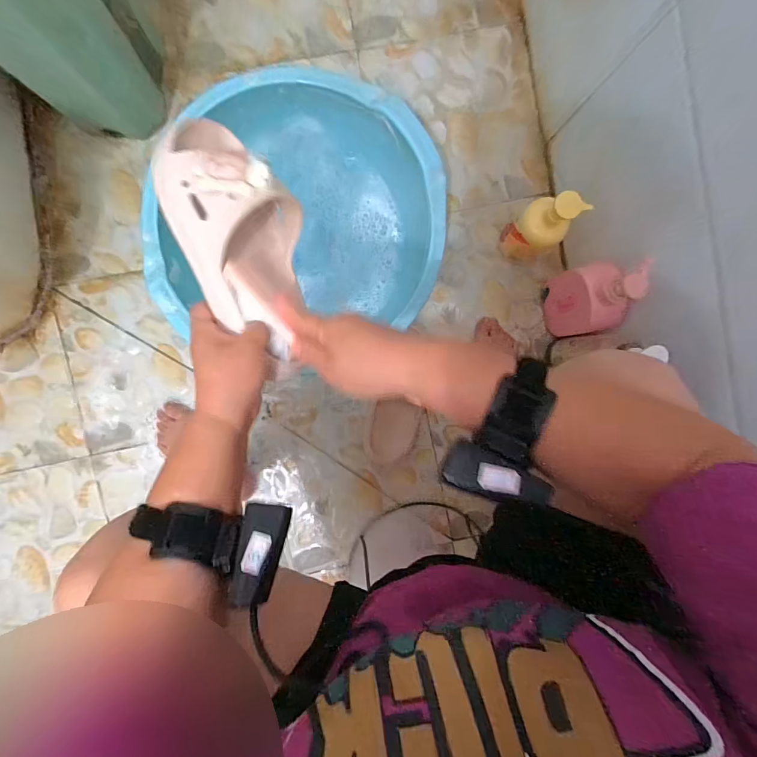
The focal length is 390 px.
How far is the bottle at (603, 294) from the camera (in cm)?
62.9
